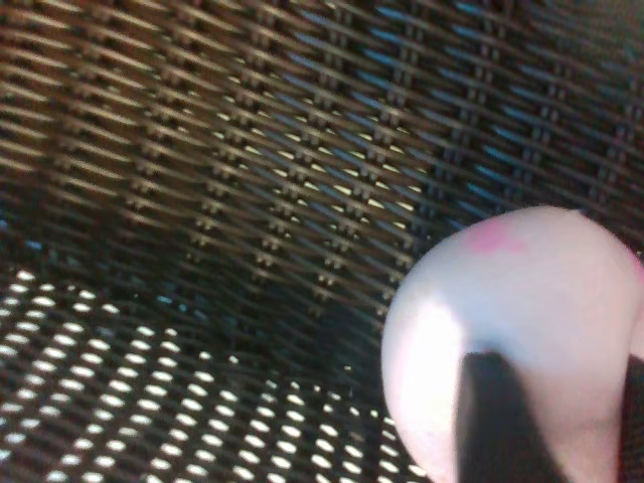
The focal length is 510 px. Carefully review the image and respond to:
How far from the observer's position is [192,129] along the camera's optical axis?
0.20m

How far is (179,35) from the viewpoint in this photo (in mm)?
200

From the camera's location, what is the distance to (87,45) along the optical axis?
20.5 centimetres

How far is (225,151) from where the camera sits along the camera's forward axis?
204mm

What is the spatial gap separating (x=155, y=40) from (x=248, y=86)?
0.132ft

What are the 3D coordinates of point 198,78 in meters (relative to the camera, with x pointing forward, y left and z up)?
(0.202, 0.049, 0.059)

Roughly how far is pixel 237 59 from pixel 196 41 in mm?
17

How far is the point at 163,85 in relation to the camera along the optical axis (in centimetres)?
20.4

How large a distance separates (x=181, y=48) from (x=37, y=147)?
0.07 metres

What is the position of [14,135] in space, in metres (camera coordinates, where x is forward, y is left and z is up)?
(0.214, 0.127, 0.039)

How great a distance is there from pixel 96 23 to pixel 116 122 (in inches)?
1.50

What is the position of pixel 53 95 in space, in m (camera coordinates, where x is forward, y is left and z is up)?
(0.210, 0.109, 0.054)

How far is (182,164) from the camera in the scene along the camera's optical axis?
0.21 metres

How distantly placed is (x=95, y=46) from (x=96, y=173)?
50 millimetres

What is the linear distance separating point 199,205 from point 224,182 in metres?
0.01

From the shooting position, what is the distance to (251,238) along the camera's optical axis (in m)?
0.21

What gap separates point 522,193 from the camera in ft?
0.62

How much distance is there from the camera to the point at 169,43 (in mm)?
201
